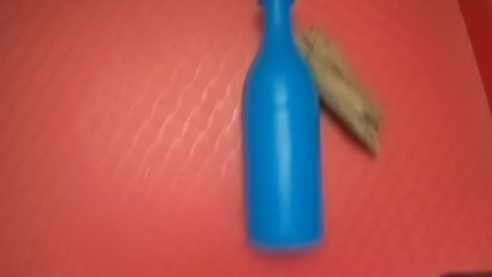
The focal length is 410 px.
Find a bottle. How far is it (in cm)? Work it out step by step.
Location: (283, 168)
Opposite edges: (242, 116), (318, 113)
Size in the image = √((318 - 242)² + (116 - 113)²) = 76 px
Actual size ≈ 3.2 cm
Distance from the camera = focal length · actual size / size in the image = 410 · 3.2 / 76 = 17.3 cm
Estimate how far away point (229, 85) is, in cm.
18.9
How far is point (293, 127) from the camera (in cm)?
16.1
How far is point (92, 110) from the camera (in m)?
0.183
